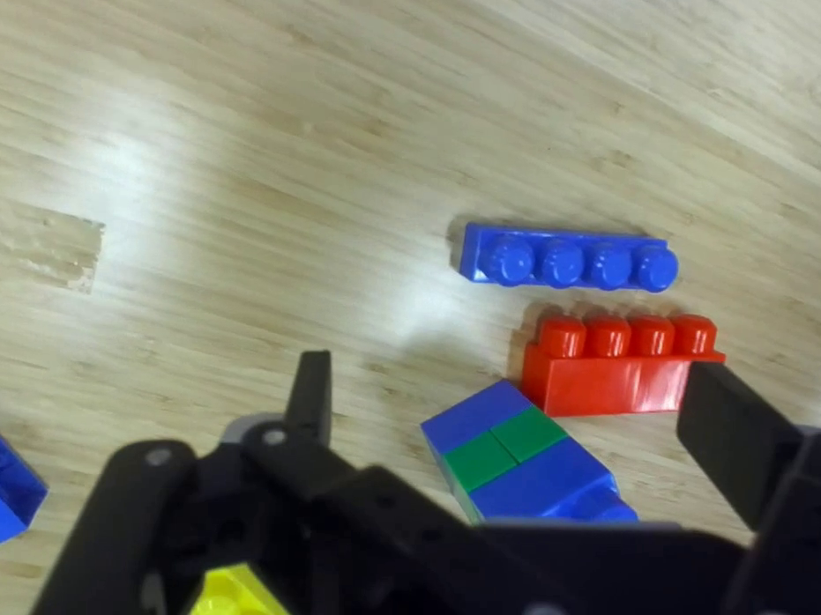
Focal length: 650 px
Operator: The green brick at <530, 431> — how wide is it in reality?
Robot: I'd put it at 1.2in.
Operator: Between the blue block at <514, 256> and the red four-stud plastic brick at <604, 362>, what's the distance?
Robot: About 3.9in apart.
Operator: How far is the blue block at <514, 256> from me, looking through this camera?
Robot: Looks like 13.8in.
